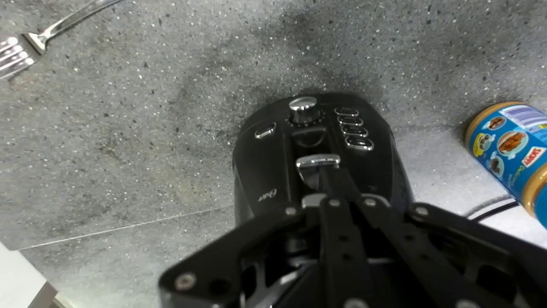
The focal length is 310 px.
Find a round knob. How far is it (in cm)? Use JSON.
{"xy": [304, 111], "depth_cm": 25.1}
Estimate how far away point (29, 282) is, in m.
1.414
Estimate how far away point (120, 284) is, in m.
0.477
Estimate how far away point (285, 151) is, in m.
0.243
